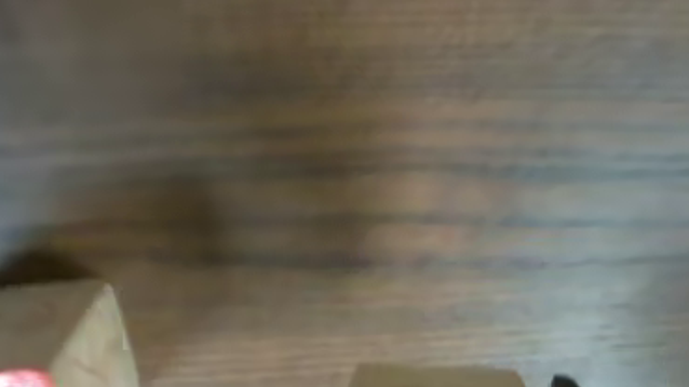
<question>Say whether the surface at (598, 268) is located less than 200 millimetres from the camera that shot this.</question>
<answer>yes</answer>
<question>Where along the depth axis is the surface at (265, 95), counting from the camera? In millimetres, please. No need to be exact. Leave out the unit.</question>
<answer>117</answer>
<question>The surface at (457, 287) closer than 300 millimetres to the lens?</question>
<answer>yes</answer>
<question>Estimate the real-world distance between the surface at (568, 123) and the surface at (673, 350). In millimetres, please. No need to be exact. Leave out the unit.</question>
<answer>66</answer>
